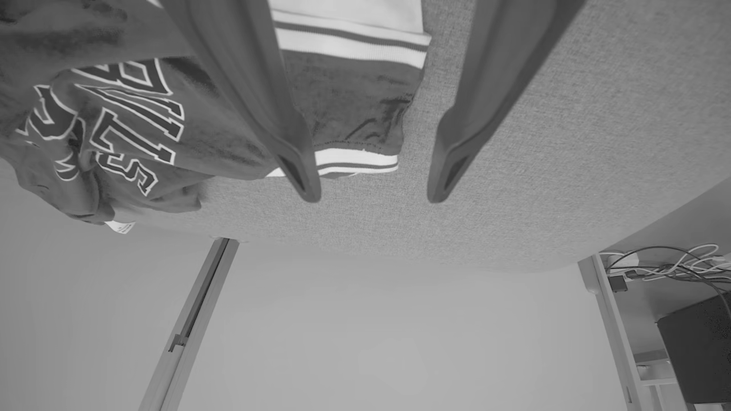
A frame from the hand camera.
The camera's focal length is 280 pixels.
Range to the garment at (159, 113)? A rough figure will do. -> Approximately 7 in.
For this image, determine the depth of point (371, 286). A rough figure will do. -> Close to 27 in.
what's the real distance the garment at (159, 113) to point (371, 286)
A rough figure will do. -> ~23 in
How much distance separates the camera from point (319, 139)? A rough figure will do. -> 7 in.
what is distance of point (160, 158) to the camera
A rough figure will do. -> Close to 7 in.
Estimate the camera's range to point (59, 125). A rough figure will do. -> I'd estimate 7 in.
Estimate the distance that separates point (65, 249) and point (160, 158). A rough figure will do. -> Straight line: 28 in.
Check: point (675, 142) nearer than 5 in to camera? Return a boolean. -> False
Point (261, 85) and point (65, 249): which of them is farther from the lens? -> It would be point (65, 249).
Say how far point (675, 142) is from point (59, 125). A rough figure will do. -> About 17 in.
